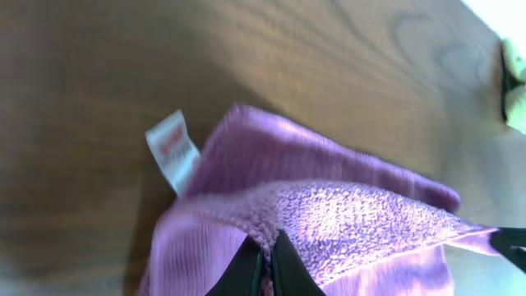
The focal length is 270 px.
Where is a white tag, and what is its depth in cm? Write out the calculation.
Location: (173, 147)
Opposite edges: (161, 122), (189, 176)
Apparent size = √((189 - 161)² + (176 - 122)²) = 61 px
True size ≈ 3.0 cm
Distance = focal length · true size / apparent size = 270 · 3.0 / 61 = 13.3 cm
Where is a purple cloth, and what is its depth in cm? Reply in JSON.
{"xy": [360, 212], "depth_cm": 18.8}
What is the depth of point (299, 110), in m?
0.186
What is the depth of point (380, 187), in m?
0.234
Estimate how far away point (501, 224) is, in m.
0.464
